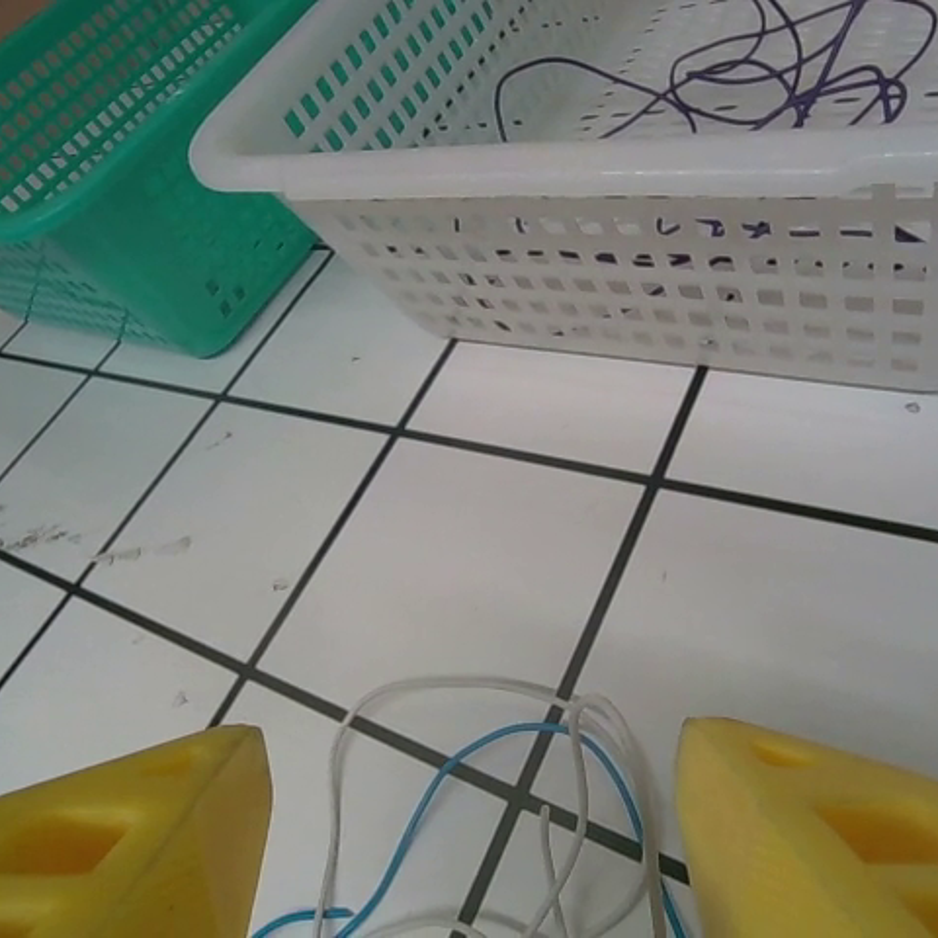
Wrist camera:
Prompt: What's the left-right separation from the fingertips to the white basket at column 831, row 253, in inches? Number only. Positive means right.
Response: 3.2

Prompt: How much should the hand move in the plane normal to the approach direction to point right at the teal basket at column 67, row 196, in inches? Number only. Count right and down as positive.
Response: [-5.3, -1.6]

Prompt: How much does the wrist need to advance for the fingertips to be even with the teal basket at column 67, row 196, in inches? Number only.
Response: 8.1

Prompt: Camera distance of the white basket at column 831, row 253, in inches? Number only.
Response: 6.7

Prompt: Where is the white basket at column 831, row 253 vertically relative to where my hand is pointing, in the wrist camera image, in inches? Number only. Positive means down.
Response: -1.6

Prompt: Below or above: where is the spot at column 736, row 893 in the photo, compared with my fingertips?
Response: below

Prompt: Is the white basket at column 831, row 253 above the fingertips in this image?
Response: yes

